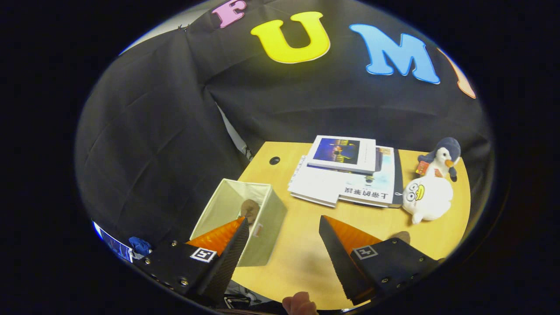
Estimate the distance from the camera to pixel 198,157. Tell me briefly.
Approximately 853 millimeters.
Compute the depth of pixel 301,120 in camera coordinates. Tell me briefly.
Close to 701 millimeters.
Distance from pixel 198,157 to pixel 372,106? Tell me briefly.
About 1048 millimeters.
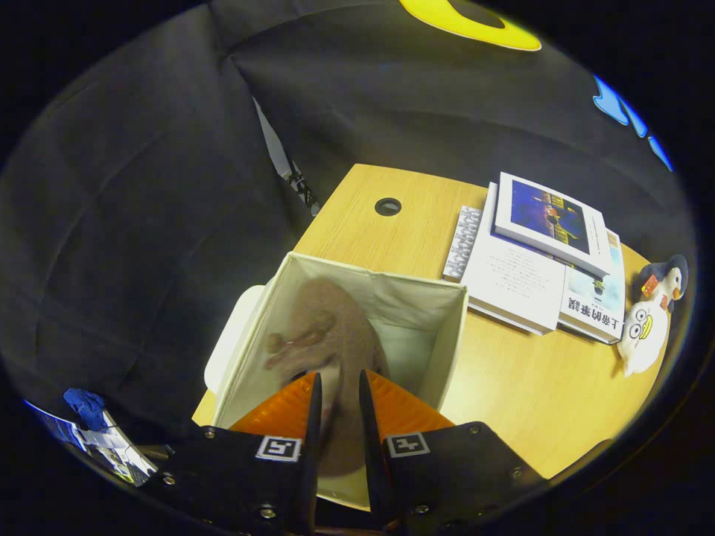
Estimate the distance from the camera to pixel 538,201. Tell me briefly.
Approximately 331 millimeters.
Compute the depth of pixel 420,307 in camera coordinates. Tell me briefly.
Close to 275 millimeters.
Distance from pixel 463,187 to pixel 449,336? Tell me briefly.
About 442 millimeters.
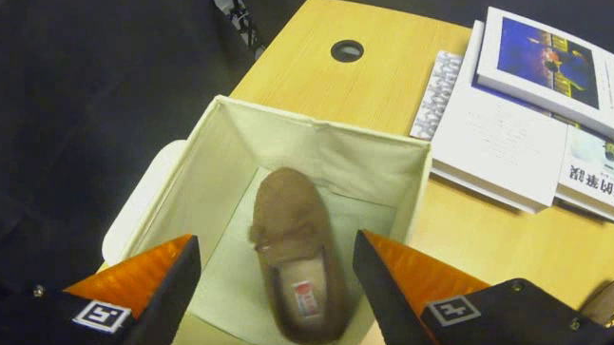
Estimate the distance from the camera to pixel 51,27. Tell me briefly.
Approximately 418 millimeters.
Compute the depth of pixel 318,143 in camera coordinates. Tell me briefly.
Close to 271 millimeters.
Distance from pixel 83,91 to pixel 136,19? Tell me briefly.
About 244 millimeters.
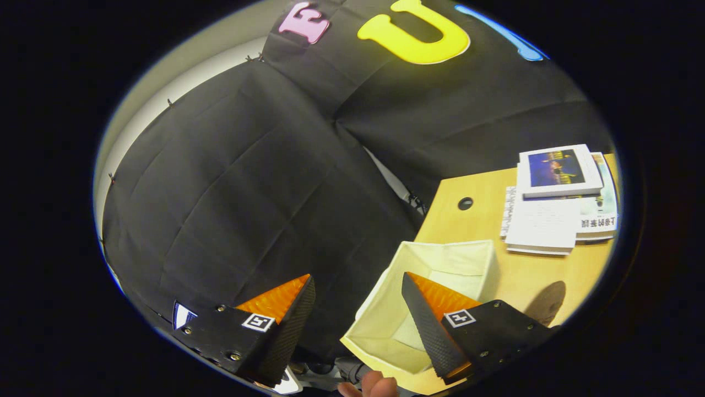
Estimate the distance from the camera to pixel 236,247. Tell me briefly.
Approximately 652 millimeters.
Compute the depth of pixel 446,162 in camera coordinates. Tell me briefly.
Close to 677 millimeters.
Distance from pixel 433,225 to pixel 325,117? Tell me briefly.
About 776 millimeters.
